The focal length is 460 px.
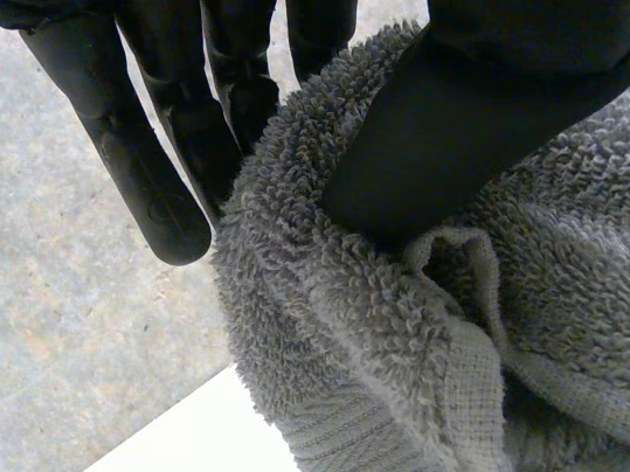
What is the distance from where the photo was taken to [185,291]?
55.5cm

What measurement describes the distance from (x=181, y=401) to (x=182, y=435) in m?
0.07

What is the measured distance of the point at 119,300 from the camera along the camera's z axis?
0.53 metres

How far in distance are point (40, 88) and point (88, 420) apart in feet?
1.24

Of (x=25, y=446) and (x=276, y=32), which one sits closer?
(x=25, y=446)

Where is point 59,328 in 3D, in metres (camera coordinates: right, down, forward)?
(-0.289, 0.105, 0.505)

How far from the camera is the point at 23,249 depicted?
1.615 feet

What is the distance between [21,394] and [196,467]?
22.8cm

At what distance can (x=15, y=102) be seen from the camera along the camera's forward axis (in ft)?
1.60

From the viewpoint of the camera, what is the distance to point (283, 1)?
1.961 ft

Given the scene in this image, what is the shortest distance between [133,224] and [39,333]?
159 mm

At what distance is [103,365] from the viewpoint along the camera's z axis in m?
0.52

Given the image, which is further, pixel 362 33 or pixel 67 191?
pixel 362 33

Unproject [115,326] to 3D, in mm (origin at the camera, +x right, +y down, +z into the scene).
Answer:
(-234, 106, 526)

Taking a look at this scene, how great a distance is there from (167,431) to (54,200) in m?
0.29

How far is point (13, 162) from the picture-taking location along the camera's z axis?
0.49 meters

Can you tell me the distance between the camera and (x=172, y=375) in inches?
21.62

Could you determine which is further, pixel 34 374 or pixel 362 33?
pixel 362 33

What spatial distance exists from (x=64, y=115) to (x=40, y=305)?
8.42 inches

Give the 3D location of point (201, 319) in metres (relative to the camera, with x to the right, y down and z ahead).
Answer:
(-0.141, 0.104, 0.562)

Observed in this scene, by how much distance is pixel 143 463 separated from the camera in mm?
472
